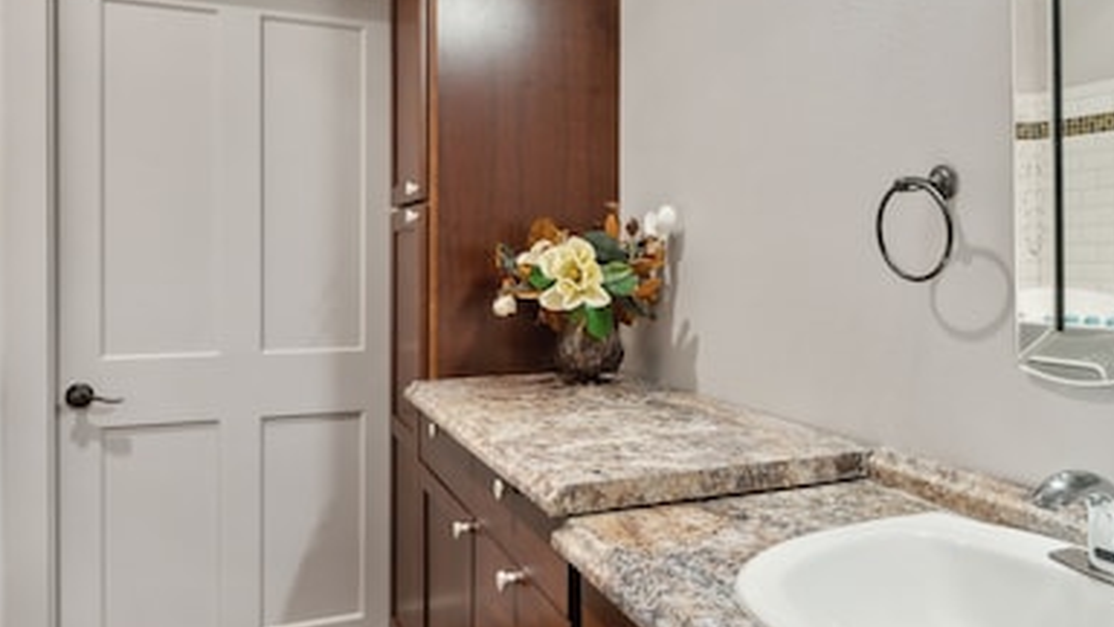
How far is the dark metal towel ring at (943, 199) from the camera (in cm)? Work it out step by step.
Edge pixels: (916, 175), (916, 284)
Real size: about 16.1 cm
Size in the image = 284 - 175 = 109 px
Focal length: about 880 px
Depth = focal length * real size / size in the image = 880 * 16.1 / 109 = 130.0 cm
